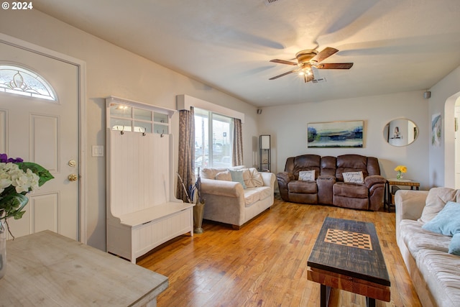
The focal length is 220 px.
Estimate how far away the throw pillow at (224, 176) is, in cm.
376.2
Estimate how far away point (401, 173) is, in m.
4.465
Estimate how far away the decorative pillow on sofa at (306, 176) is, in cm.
513.7
